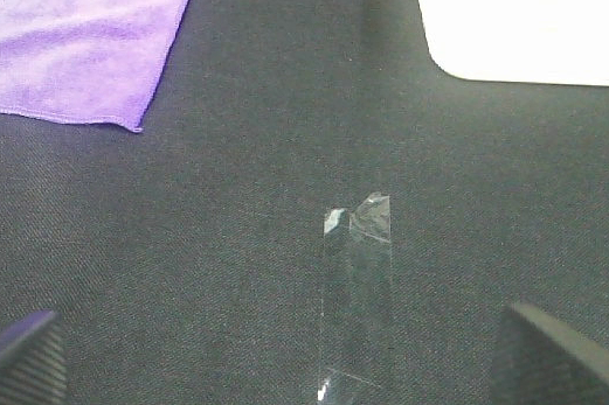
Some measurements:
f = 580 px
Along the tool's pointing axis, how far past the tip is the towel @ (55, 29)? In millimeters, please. 390 millimeters
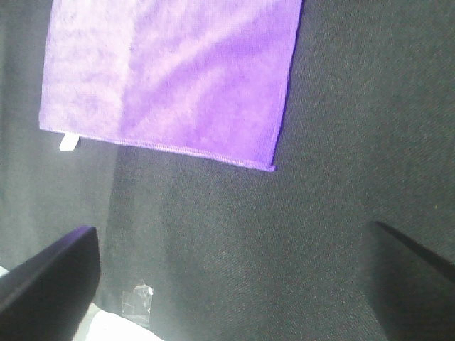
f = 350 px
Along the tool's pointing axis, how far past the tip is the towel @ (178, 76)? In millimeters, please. 232 millimeters
